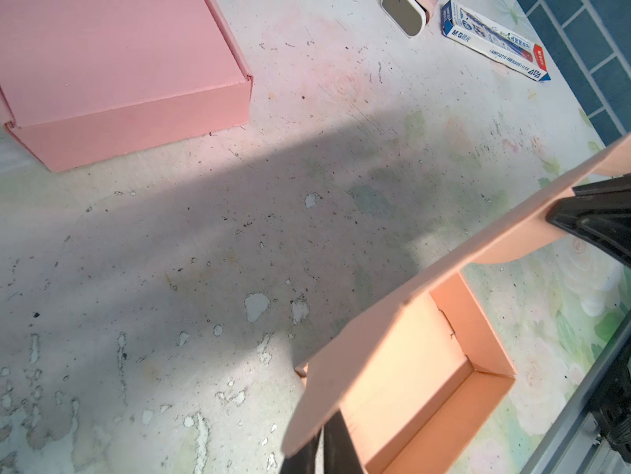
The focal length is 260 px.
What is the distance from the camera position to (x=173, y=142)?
228 millimetres

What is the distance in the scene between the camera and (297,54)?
0.983 feet

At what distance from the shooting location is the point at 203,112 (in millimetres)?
218

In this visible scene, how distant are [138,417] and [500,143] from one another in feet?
1.57

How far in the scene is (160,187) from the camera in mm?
214

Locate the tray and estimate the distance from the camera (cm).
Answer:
(421, 390), 22.9 cm

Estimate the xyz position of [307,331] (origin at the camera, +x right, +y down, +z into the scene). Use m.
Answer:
(-0.007, 0.074, 0.214)

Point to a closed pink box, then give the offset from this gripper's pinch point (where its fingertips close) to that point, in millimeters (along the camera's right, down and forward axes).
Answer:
[114, 74], offset (-133, -157, 96)

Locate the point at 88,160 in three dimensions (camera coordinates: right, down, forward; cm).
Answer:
(-16.3, -5.1, 19.8)

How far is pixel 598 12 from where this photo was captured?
18.70 inches

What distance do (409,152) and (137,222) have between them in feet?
0.90

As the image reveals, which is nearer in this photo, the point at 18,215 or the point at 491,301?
the point at 18,215

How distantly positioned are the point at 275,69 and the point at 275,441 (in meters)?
0.31

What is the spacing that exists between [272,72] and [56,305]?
0.26 metres

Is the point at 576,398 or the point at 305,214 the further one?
the point at 576,398

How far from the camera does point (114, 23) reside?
0.20 m

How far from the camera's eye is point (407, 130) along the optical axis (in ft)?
1.05

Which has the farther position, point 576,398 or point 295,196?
point 576,398

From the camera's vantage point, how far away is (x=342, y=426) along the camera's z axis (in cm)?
7.5
